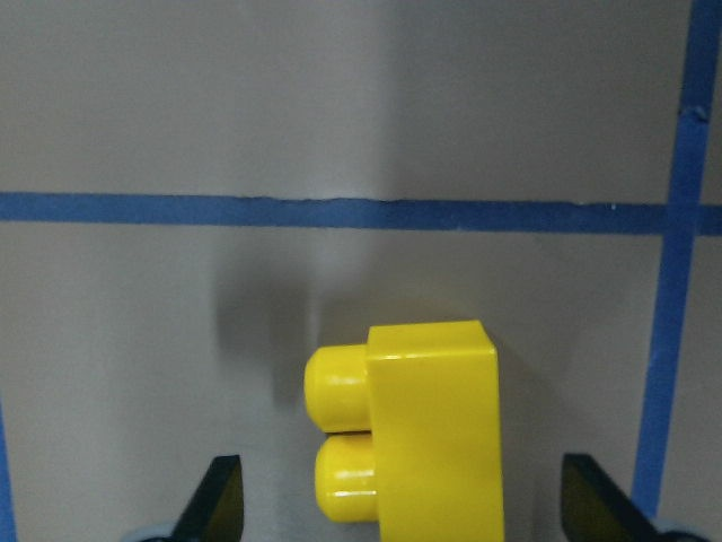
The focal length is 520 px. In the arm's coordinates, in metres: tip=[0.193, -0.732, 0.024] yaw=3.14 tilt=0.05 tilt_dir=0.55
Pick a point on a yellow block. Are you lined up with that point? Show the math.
Yellow block: pixel (417, 386)
Going straight down, the gripper lands at: (404, 460)
Offset right in the picture ~ 0.004 m
Offset up in the picture ~ 0.027 m
Picture right, in the arm's axes = (cos(yaw), sin(yaw)) = (cos(3.14), sin(3.14)) = (-1.000, 0.002)
Picture up, in the arm's axes = (-sin(yaw), cos(yaw)) = (-0.002, -1.000)
Move = offset right * picture right + offset up * picture up = 0.004 * (-1.000, 0.002) + 0.027 * (-0.002, -1.000) = (-0.004, -0.027) m
Goal = tip + move = (0.193, -0.732) + (-0.004, -0.027) = (0.189, -0.759) m
Length of the move = sqrt((-0.004)**2 + (-0.027)**2) = 0.027 m
Lined up (within 0.02 m)? 0.027 >= 0.02, so no
